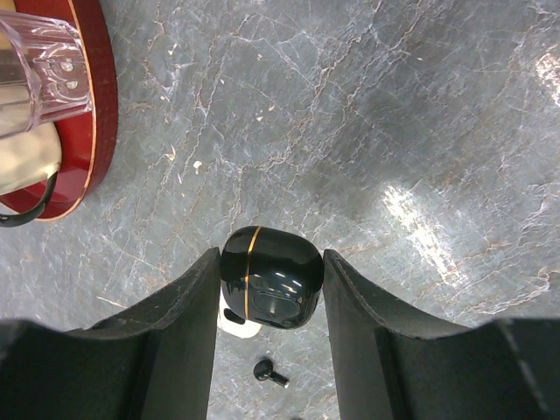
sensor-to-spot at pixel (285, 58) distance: 18.5 cm
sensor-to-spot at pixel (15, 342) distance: 3.4 cm
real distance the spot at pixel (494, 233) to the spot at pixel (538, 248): 2.0 cm
